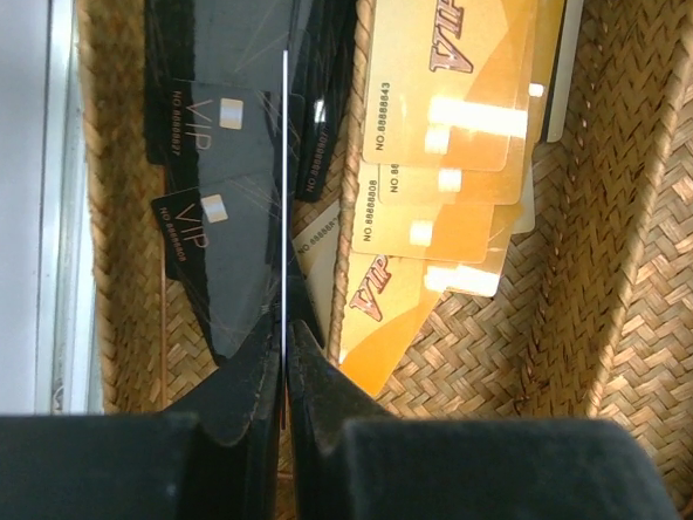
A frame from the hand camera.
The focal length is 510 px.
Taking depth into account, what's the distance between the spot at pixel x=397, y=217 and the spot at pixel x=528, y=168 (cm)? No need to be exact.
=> 5 cm
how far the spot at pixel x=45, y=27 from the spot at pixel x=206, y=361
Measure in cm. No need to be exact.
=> 17 cm
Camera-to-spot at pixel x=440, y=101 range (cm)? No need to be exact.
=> 19 cm
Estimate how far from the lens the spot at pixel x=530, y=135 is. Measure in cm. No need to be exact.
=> 20 cm
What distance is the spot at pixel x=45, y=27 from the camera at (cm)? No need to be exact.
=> 21 cm
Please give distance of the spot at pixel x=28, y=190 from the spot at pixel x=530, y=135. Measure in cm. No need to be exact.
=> 22 cm
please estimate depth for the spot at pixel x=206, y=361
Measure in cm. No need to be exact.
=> 24 cm
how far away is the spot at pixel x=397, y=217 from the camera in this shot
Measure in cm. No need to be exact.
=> 21 cm
